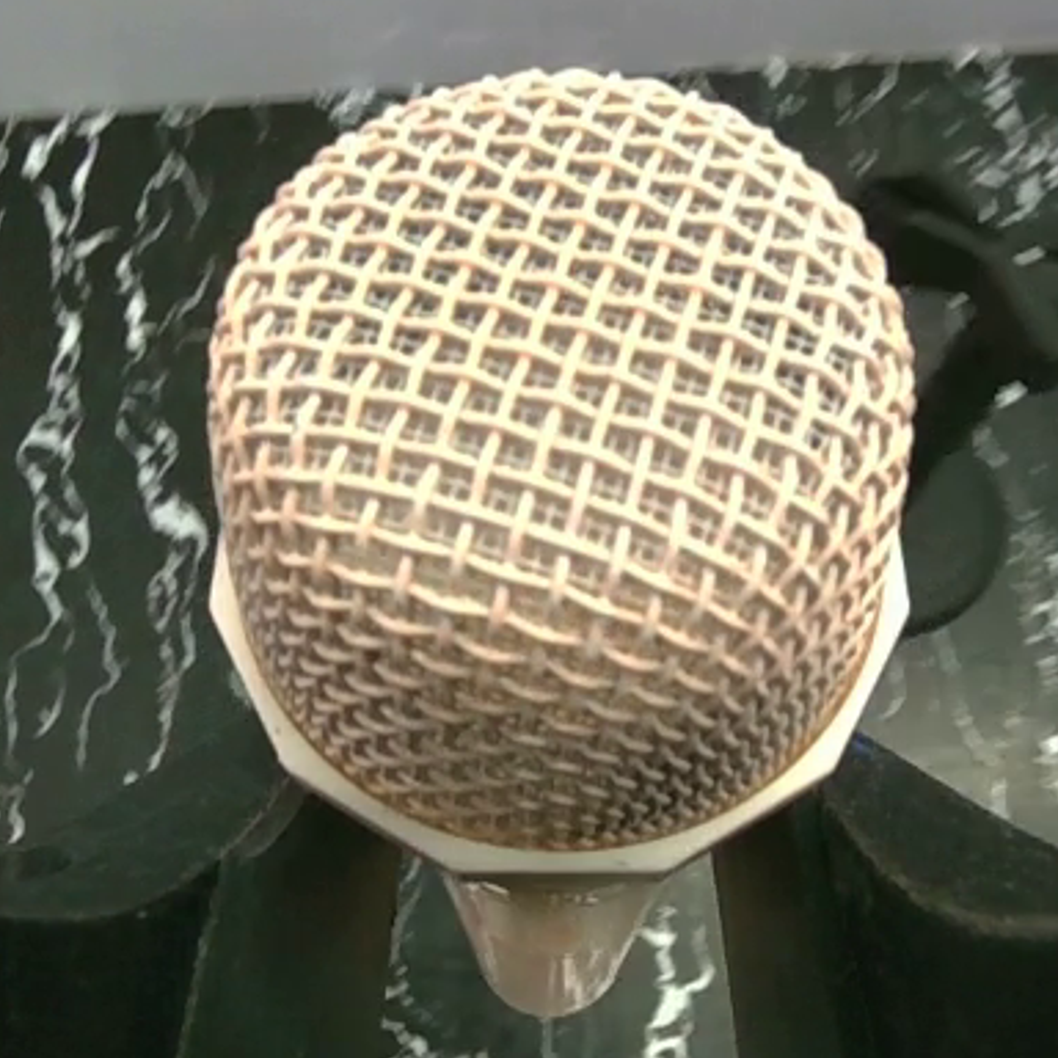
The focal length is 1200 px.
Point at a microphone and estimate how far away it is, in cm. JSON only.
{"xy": [560, 354], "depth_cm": 7.4}
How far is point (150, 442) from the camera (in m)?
0.563
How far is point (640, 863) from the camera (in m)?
0.089
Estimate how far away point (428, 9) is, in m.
0.583
